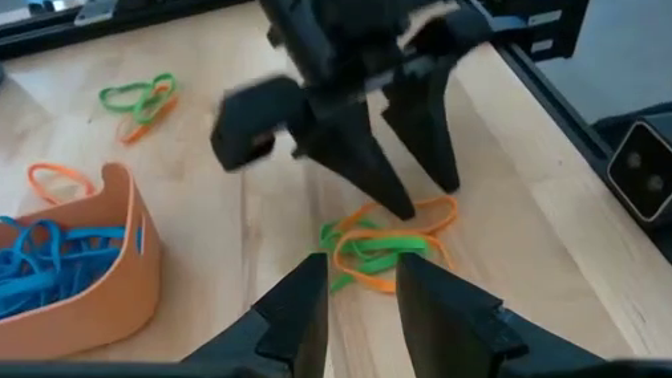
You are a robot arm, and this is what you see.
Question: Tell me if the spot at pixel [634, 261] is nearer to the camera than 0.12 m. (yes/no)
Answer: No

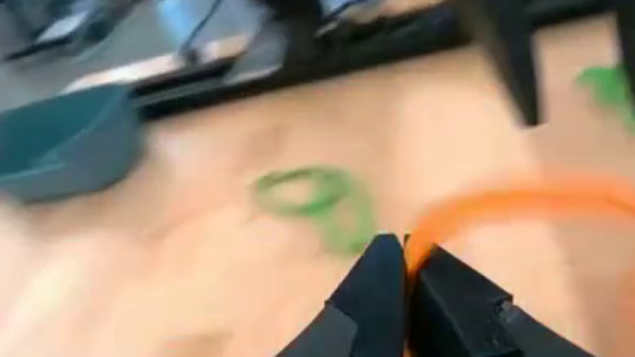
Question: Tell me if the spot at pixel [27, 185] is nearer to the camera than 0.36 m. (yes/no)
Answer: No

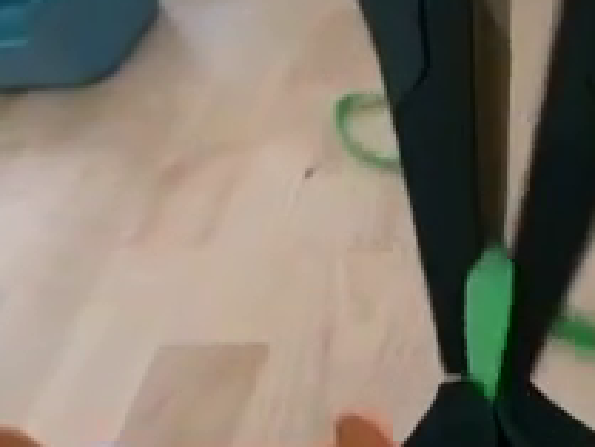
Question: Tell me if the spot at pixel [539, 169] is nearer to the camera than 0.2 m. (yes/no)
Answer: Yes

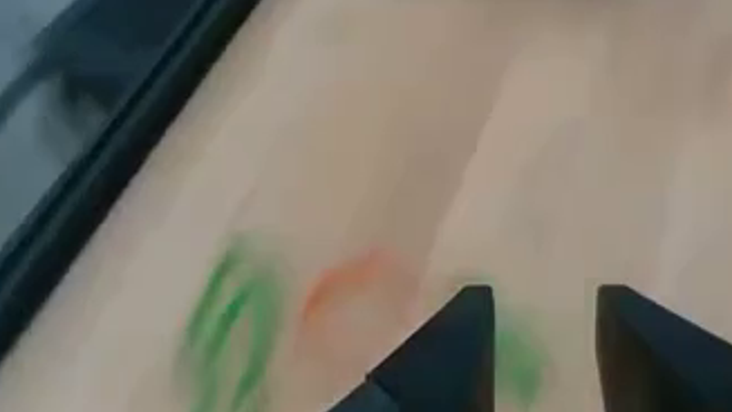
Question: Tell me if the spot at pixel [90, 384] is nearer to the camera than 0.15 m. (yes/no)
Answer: No

